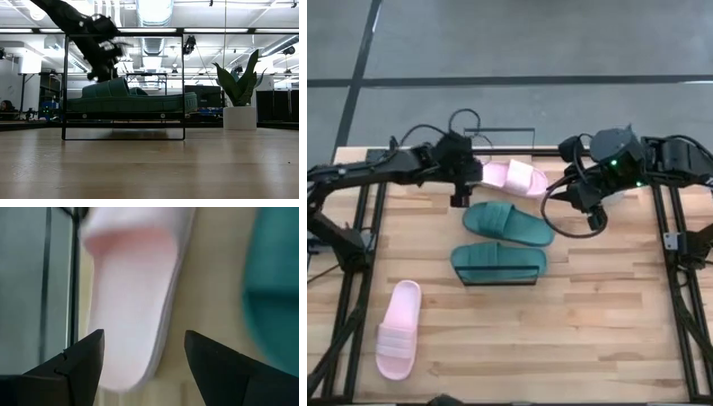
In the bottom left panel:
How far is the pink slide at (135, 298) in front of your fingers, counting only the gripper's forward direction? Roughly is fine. Approx. 11 cm
